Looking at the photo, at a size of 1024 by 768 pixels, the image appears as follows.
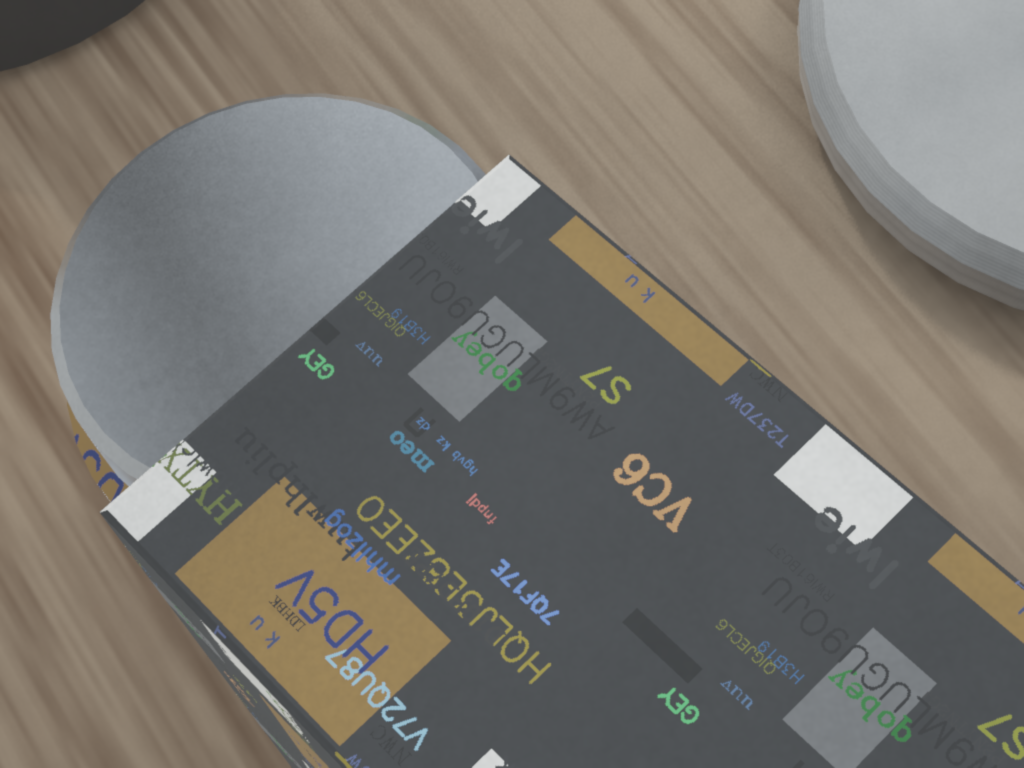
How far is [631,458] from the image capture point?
0.213 m

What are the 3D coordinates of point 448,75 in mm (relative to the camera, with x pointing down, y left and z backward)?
(-68, 14, -443)

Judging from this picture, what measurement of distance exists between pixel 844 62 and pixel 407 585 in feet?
0.773

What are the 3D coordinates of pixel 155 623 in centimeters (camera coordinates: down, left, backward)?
(4.7, 7.0, -39.3)

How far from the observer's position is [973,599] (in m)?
0.202

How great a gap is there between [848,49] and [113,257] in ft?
0.580

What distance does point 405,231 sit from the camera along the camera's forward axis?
303mm

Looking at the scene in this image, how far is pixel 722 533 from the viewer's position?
0.682 feet

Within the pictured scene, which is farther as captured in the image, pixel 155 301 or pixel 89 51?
pixel 89 51

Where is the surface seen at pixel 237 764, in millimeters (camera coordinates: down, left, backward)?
(72, 52, -379)

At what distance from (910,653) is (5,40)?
0.303 metres

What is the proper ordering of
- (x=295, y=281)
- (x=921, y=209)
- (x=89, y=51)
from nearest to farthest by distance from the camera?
(x=295, y=281) → (x=921, y=209) → (x=89, y=51)

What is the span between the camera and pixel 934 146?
1.318ft

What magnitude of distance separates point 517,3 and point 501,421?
250 mm

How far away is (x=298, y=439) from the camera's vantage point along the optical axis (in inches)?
8.56

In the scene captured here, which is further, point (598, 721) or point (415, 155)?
point (415, 155)

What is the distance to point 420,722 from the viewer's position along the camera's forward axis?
0.202 meters

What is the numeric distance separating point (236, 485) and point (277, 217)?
0.098 meters

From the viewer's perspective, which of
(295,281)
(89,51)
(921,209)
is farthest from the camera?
(89,51)

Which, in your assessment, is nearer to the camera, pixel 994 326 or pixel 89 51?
pixel 994 326

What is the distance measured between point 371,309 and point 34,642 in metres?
0.196

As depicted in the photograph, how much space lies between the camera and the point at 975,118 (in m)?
0.404

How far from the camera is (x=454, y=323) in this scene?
0.222 m
